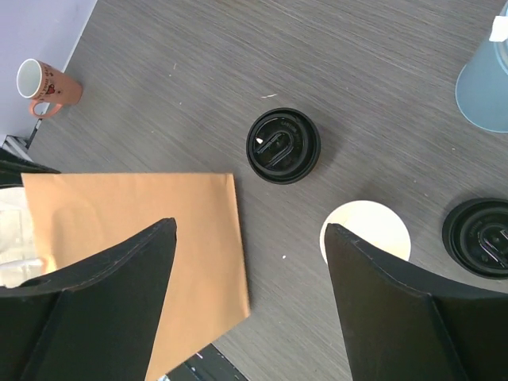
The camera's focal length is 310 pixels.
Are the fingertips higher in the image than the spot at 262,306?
Yes.
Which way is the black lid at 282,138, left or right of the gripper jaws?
Going by the photo, right.
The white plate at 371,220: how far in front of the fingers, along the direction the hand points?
About 97 mm, forward only.
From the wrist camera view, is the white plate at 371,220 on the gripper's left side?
No
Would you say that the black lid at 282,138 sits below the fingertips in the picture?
No.
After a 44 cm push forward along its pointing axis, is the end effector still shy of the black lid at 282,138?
No
